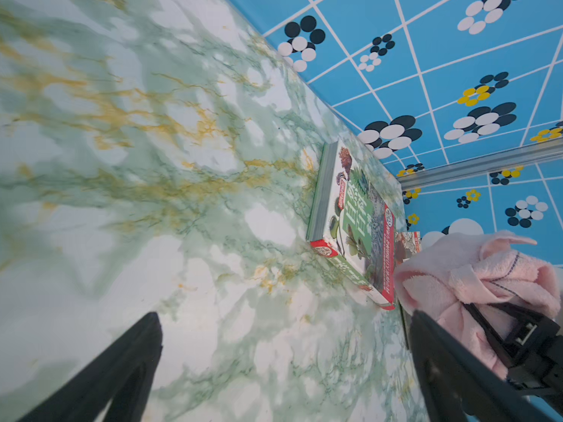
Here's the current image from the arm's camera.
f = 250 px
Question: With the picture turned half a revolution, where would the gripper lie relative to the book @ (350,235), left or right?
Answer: Right

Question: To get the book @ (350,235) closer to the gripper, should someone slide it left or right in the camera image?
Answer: Left

